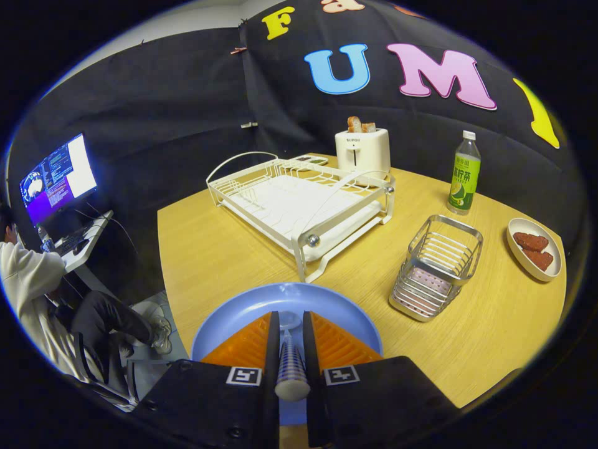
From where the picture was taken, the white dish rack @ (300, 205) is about 46.3 centimetres away.
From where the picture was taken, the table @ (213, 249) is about 38.3 centimetres away.
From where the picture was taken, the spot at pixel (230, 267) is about 32.3 centimetres away.
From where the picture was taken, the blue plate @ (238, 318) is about 20.6 centimetres away.
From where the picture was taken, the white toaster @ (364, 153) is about 44.9 centimetres away.
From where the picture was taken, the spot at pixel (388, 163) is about 49.7 centimetres away.
